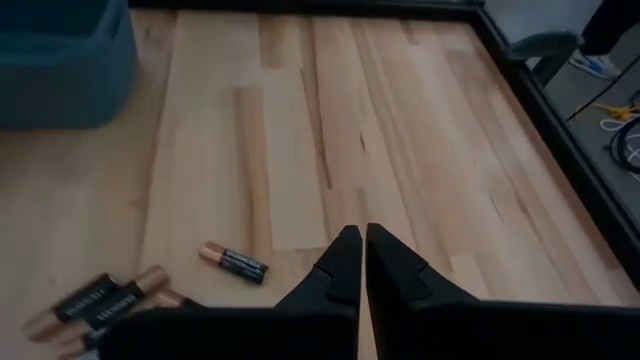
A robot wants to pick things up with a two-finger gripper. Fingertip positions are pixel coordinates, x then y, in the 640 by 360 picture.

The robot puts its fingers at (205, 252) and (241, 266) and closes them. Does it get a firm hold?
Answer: No

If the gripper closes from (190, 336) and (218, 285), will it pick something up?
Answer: No

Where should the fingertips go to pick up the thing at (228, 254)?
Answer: [[222, 287], [245, 243]]

